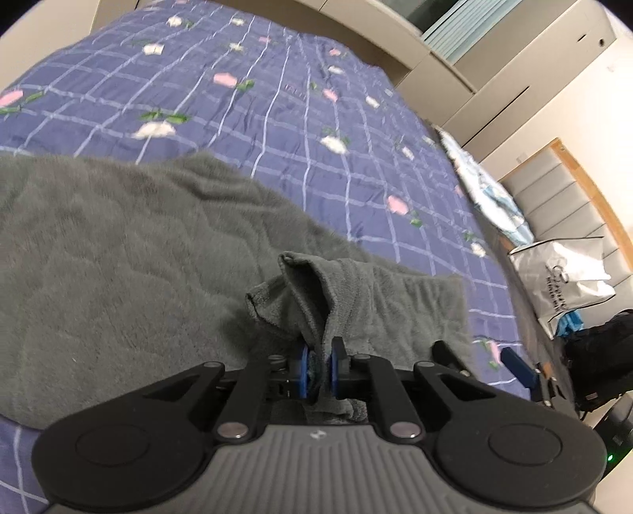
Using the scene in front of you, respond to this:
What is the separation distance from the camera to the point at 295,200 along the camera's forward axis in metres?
0.324

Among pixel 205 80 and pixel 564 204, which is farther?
pixel 564 204

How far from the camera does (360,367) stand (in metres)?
0.105

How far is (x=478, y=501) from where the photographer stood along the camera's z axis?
3.5cm

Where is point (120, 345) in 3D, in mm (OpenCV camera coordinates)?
(-118, 42, 143)

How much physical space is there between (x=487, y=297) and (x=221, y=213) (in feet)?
1.537

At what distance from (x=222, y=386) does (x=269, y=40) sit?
35.96 inches

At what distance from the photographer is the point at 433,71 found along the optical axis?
4.560 ft

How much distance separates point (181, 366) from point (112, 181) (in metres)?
0.146

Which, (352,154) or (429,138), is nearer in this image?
(352,154)

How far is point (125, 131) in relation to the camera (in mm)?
235

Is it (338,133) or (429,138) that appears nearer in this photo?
(338,133)

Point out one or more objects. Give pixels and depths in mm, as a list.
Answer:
- grey pants (118, 244): 165 mm
- blue-violet quilt (277, 118): 405 mm

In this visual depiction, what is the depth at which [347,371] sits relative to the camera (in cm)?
10.4

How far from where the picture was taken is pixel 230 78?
1.302 ft

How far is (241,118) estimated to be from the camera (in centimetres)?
35.4

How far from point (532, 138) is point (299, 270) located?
7.874 feet

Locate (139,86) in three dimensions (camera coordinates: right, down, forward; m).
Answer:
(-0.240, -0.253, 0.277)
